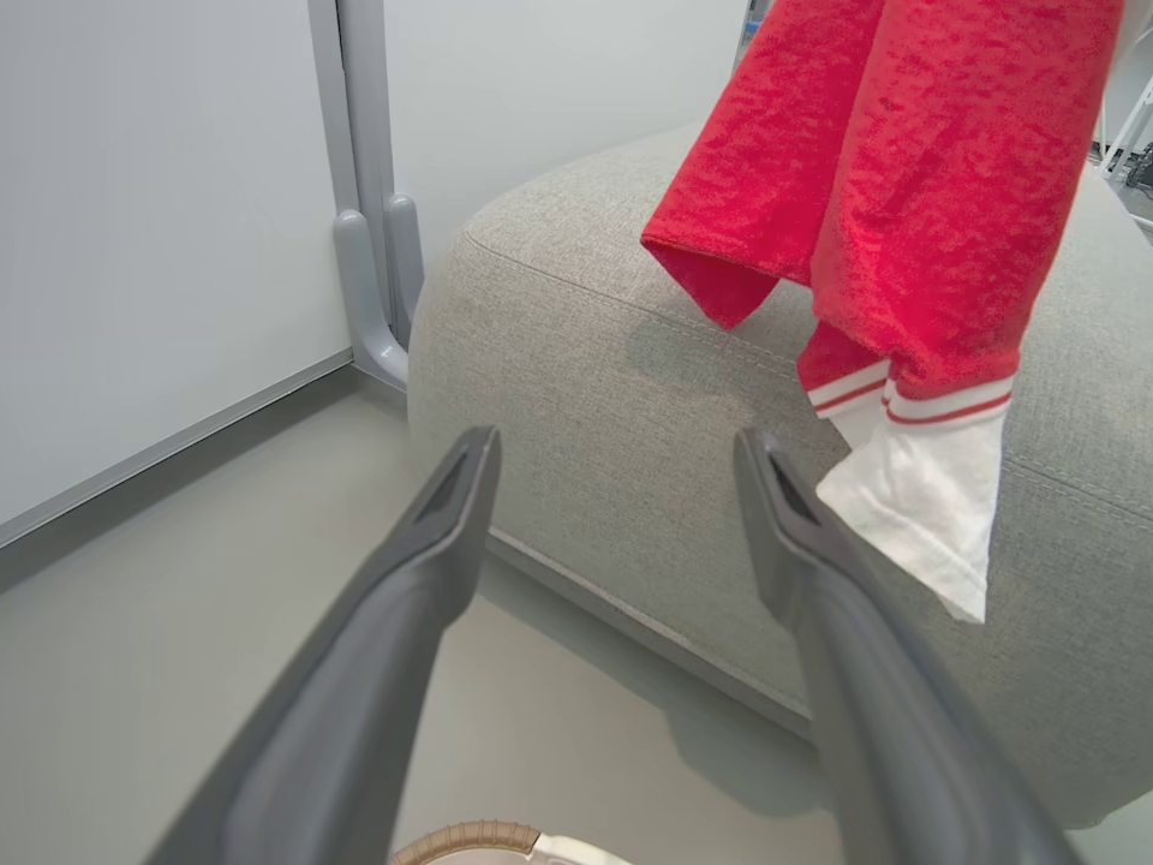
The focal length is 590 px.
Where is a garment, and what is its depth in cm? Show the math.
Location: (874, 184)
Endpoints: (652, 218), (1031, 306)
Size in pixels = √((1031 - 652)² + (306 - 218)²) = 389 px
True size ≈ 15.3 cm
Distance = focal length × true size / size in pixels = 590 × 15.3 / 389 = 23.2 cm
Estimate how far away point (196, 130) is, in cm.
42.5
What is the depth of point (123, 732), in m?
0.38
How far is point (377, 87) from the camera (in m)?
0.55
